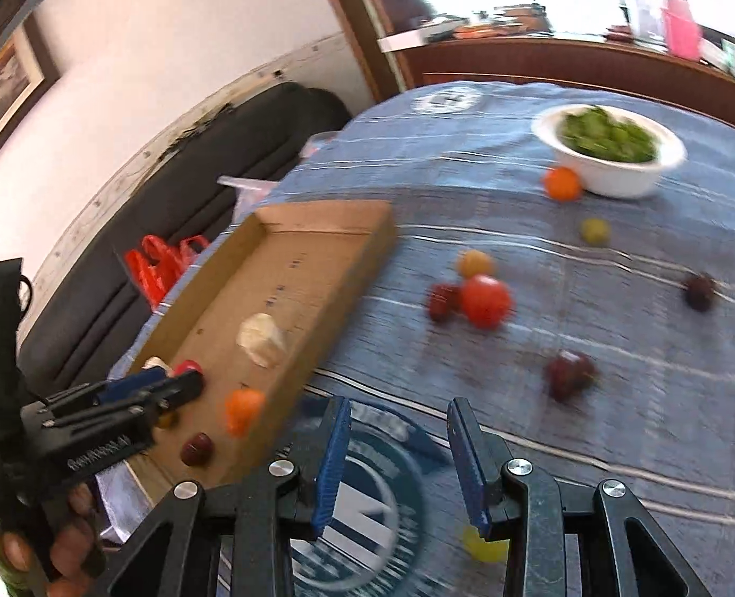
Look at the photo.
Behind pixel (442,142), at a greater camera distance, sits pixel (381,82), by 84.0 cm.
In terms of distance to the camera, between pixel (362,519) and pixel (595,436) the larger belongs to pixel (362,519).
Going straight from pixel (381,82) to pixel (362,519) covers 154.3 cm.
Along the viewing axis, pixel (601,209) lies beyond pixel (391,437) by 4.4 cm.
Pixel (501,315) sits 18.5 cm from the camera.
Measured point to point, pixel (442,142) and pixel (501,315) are 31.0 cm apart.
